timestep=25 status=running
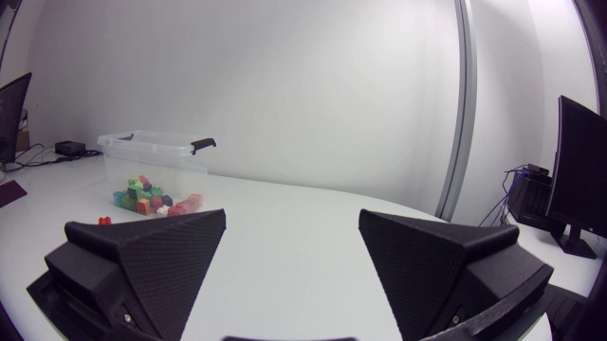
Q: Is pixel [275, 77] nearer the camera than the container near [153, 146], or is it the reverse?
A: container near [153, 146]
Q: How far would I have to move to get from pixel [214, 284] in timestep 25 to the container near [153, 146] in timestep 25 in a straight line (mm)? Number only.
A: 271
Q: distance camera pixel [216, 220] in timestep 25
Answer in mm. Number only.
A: 92
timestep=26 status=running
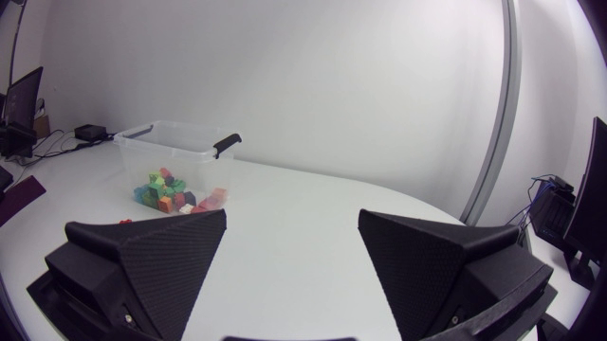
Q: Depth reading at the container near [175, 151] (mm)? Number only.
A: 340
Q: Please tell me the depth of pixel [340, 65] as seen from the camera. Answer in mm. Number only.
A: 656
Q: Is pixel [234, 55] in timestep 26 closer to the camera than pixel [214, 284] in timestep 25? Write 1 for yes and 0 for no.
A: 0
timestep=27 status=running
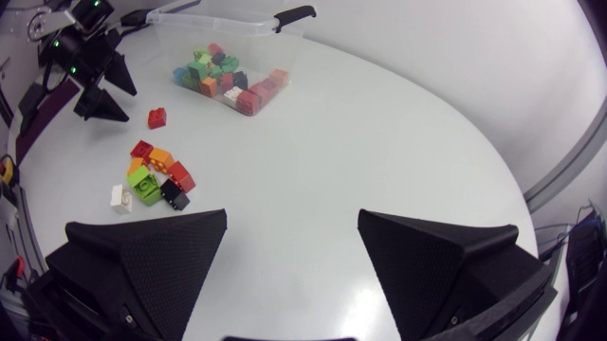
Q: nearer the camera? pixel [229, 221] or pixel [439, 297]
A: pixel [439, 297]
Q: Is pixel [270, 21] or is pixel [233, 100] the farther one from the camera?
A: pixel [233, 100]
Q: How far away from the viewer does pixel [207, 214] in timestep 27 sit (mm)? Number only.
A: 84
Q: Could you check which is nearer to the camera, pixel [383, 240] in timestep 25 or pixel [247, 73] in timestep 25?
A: pixel [383, 240] in timestep 25
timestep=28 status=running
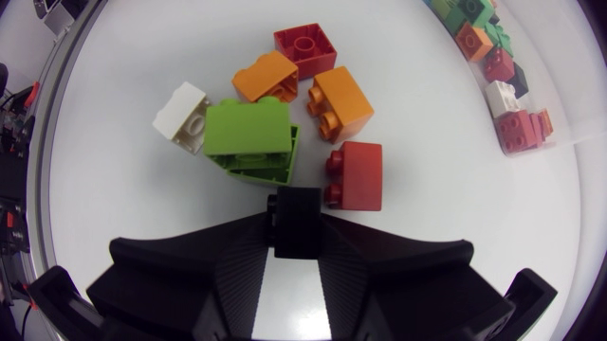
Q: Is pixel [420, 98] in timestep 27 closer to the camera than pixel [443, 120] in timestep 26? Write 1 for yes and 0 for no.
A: 1
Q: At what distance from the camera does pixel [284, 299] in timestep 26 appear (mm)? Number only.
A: 289
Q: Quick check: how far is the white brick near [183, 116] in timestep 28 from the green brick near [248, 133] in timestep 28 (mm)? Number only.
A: 52
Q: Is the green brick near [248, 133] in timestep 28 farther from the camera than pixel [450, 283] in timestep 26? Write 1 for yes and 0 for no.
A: 1
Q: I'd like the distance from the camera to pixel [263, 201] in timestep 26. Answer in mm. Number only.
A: 559
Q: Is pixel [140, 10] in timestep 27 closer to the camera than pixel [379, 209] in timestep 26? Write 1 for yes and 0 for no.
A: 0
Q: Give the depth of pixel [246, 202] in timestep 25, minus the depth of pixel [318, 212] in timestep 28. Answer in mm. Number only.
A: 507
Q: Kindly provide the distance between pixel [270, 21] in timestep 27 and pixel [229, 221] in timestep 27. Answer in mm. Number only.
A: 255
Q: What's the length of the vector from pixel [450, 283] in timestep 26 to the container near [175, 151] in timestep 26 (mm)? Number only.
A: 395
